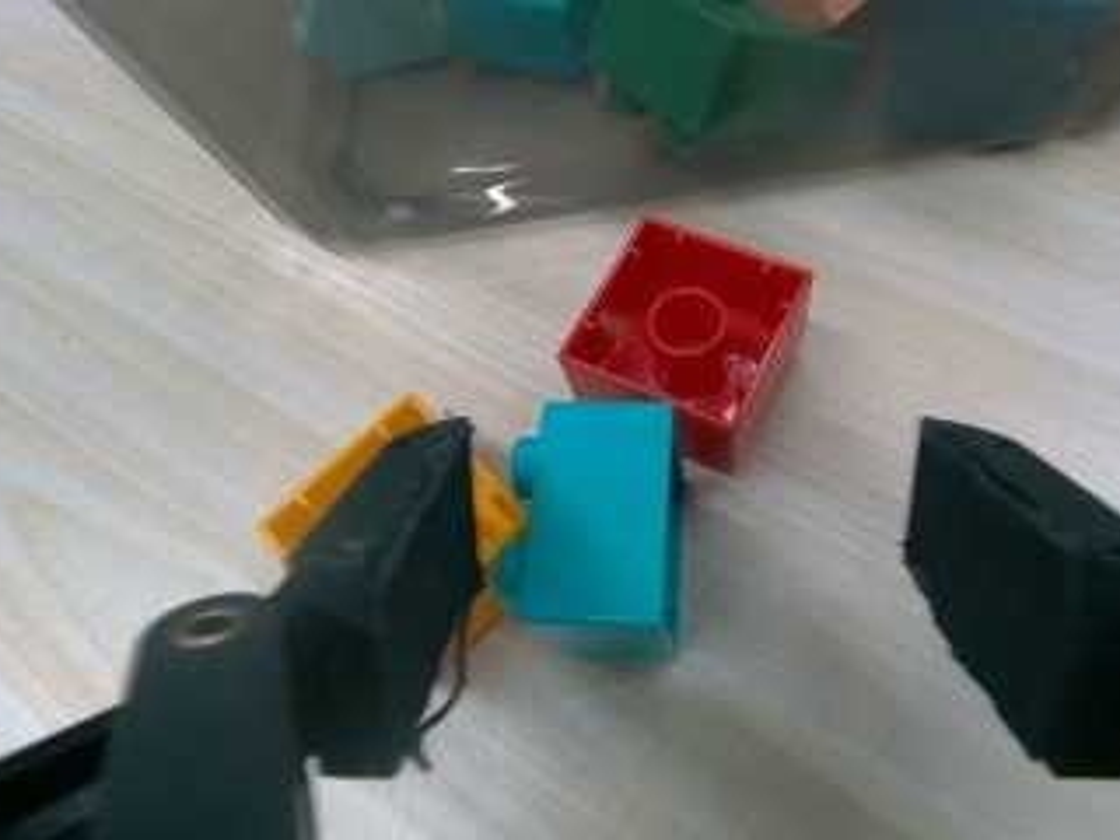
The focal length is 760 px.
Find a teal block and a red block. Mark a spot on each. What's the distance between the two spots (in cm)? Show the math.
Teal block: pixel (369, 36), depth ~ 11.5 cm
Red block: pixel (684, 337), depth ~ 13.4 cm
Difference in the image plane ~ 6.6 cm
Depth difference = 13.4 - 11.5 = 1.9 cm
Total distance = sqrt(difference in the image plane**2 + depth difference**2) = sqrt(6.6**2 + 1.9**2) = 6.9 cm
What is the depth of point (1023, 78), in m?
0.140
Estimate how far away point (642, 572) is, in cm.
10.0
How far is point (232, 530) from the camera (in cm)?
14.4
